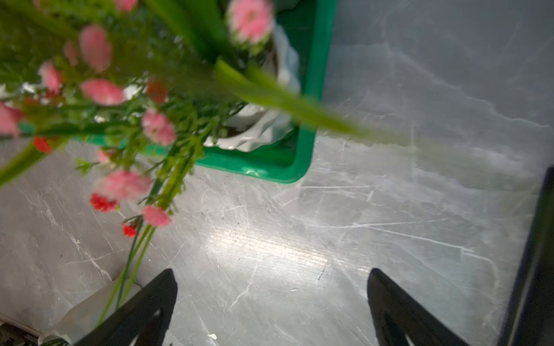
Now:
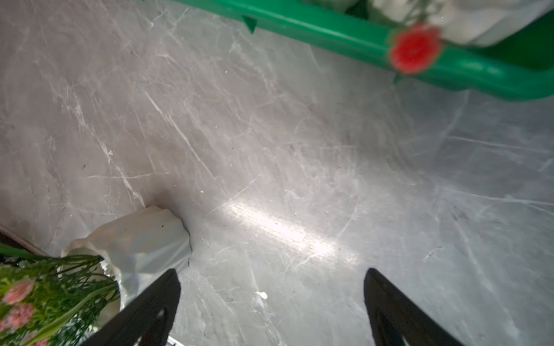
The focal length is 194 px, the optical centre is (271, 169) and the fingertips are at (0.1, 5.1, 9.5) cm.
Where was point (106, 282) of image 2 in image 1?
out of view
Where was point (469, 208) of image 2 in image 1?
[332, 237]
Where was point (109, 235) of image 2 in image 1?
[72, 319]
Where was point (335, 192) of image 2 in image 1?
[240, 243]
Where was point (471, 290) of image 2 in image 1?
[355, 301]
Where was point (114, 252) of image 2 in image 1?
[75, 333]
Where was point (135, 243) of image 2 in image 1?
[94, 319]
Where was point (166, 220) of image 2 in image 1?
[127, 290]
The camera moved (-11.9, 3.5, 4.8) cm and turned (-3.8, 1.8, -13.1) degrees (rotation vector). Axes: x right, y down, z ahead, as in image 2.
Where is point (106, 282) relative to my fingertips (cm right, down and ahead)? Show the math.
Same point in image 1: out of view, so can't triangulate
Depth ≈ 16.9 cm
Right of the camera ≈ -14.4 cm
Down from the camera ≈ 9.2 cm
From the fingertips = (right, down, depth) - fingertips = (-14.4, 9.2, 16.9) - (0.1, 5.1, 9.5) = (-14.5, 4.1, 7.4) cm
Is that point where the fingertips would close? no
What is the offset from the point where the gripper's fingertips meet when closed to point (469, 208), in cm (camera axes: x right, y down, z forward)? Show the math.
Same point in image 1: (332, 237)
Lens distortion: small
Without the rotation = (332, 237) rotated by (3.8, -1.8, 13.1) degrees = (309, 233)
Parallax in x = 309 - 469 = -160 px
Pixels from centre = 309 - 271 = 38 px
Depth = (focal length · move right - pixels from centre · move ahead) / parallax = (194 · (-11.9) - 38 · 4.8) / (-160) = (-2308.6 - 182.4) / (-160) = -2491 / (-160) = 15.6 cm
Right of the camera = (x - centre x) · depth / focal length = (469 - 271) · 15.6 / 194 = 15.9 cm
Down from the camera = (y - centre y) · depth / focal length = (208 - 169) · 15.6 / 194 = 3.1 cm
From the fingertips = (right, down, depth) - fingertips = (15.9, 3.1, 15.6) - (0.1, 5.1, 9.5) = (15.8, -2.0, 6.1) cm
Is that point where the fingertips would close? no
